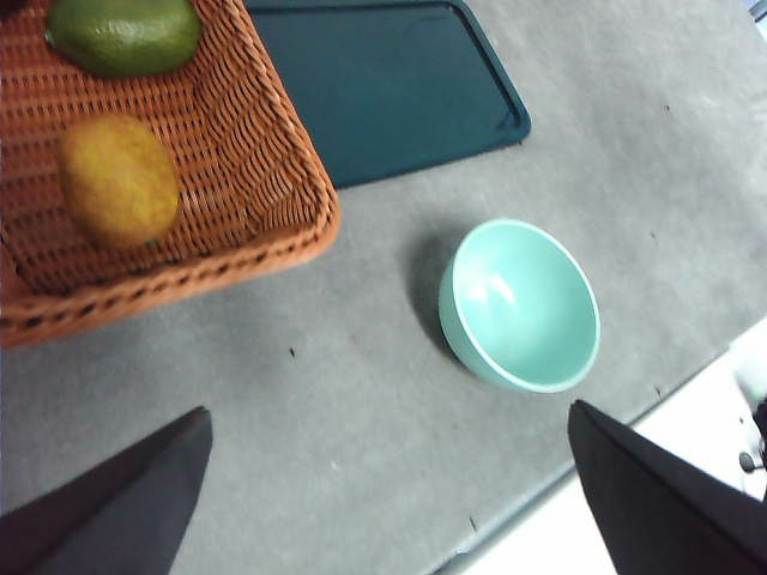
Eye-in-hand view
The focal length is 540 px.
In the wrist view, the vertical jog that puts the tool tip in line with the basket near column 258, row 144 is 3.7 cm up.
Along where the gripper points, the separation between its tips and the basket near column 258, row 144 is 23.9 cm.
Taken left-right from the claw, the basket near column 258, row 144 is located 8.3 cm left.
